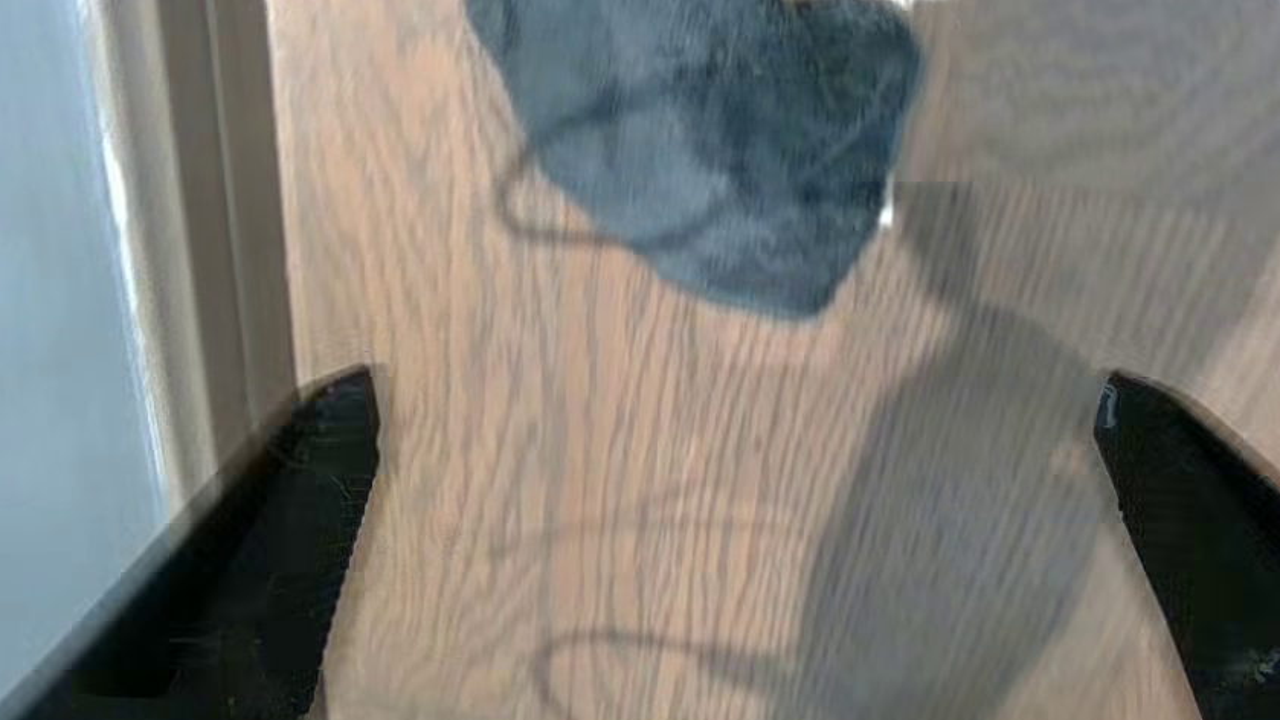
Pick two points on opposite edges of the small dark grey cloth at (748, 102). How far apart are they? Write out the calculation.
True size ≈ 12.4 cm
Edges: (513, 102), (908, 102)
Apparent size = 908 − 513 = 395 px
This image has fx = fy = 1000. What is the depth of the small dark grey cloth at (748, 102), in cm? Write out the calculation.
Depth = focal length × true size ÷ apparent size = 1000 × 12.4 ÷ 395 = 31.4 cm
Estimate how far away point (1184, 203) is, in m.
0.32
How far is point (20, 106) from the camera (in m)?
0.28
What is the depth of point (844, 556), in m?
0.42
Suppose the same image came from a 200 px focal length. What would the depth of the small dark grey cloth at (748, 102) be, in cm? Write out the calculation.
Depth = focal length × true size ÷ apparent size = 200 × 12.4 ÷ 395 = 6.3 cm
